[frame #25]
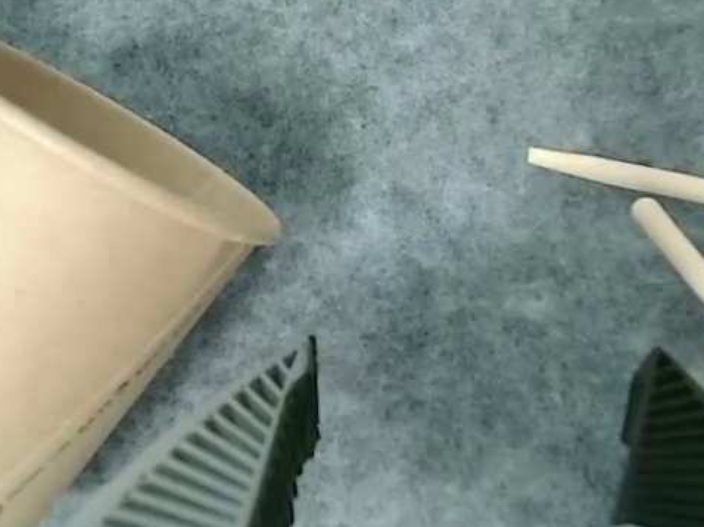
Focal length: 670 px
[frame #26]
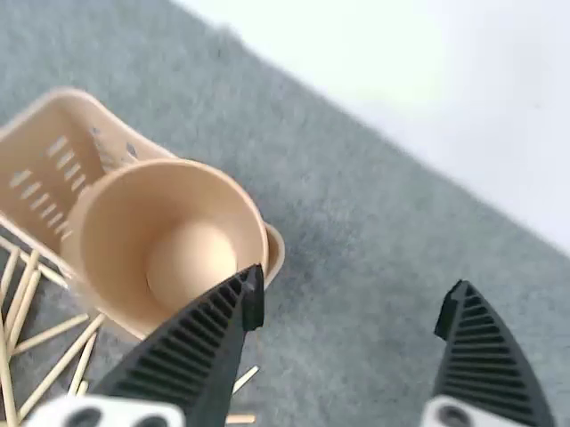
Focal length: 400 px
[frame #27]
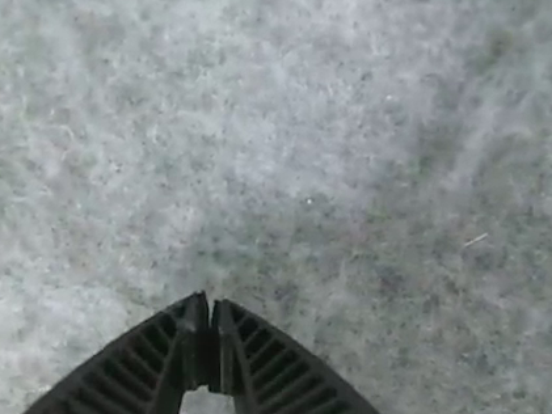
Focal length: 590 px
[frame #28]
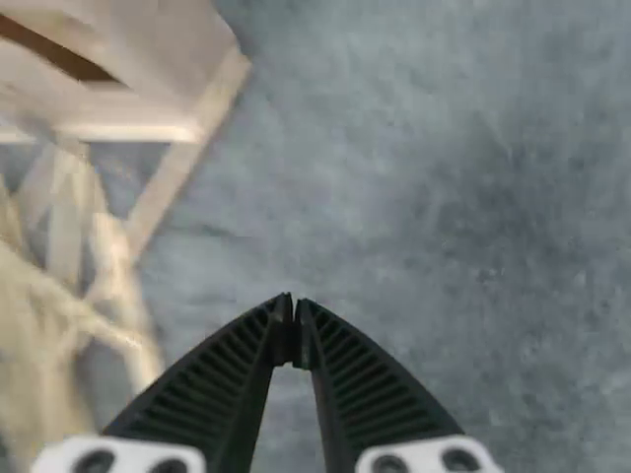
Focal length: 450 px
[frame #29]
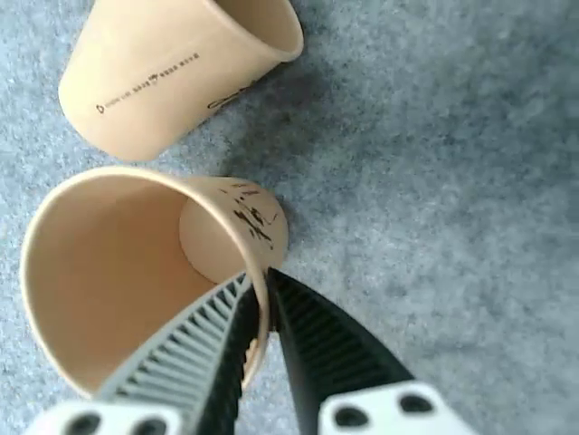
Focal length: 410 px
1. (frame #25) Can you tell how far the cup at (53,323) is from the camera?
Measured from the camera, the cup at (53,323) is 97 millimetres away.
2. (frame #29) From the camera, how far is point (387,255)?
In camera coordinates, point (387,255) has a depth of 193 millimetres.
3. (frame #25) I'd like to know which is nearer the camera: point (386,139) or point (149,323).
Depth-wise, of point (386,139) and point (149,323), the nearer is point (149,323).
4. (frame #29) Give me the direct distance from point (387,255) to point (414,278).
The distance separating point (387,255) and point (414,278) is roughly 17 millimetres.
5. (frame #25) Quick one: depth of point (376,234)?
From the look of it, point (376,234) is 158 millimetres from the camera.
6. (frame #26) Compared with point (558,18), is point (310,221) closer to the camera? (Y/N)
N
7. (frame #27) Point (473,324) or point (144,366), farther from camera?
In terms of distance to the camera, between point (473,324) and point (144,366) the larger belongs to point (473,324).
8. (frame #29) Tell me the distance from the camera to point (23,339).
Point (23,339) is at a depth of 250 millimetres.
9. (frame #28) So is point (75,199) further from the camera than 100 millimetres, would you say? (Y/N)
Y
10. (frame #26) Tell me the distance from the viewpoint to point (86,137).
The camera sees point (86,137) at a depth of 273 millimetres.
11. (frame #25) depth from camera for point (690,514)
In camera coordinates, point (690,514) has a depth of 81 millimetres.
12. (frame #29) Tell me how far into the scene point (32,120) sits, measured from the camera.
The picture puts point (32,120) at a depth of 226 millimetres.
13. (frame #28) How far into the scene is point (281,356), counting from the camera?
The depth of point (281,356) is 118 millimetres.
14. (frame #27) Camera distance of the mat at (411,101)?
The mat at (411,101) lies at roughly 130 millimetres from the camera.
